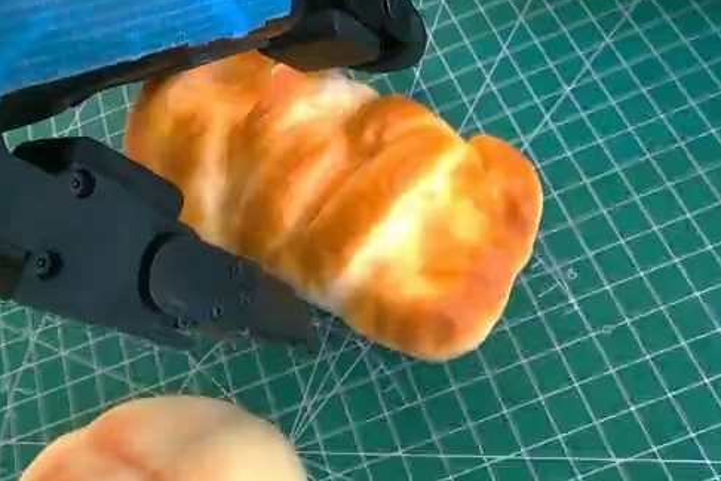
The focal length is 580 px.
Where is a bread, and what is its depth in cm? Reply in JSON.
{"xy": [166, 466], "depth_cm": 11.9}
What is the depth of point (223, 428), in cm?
12.6
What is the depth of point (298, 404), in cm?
15.6
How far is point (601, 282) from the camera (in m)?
0.15
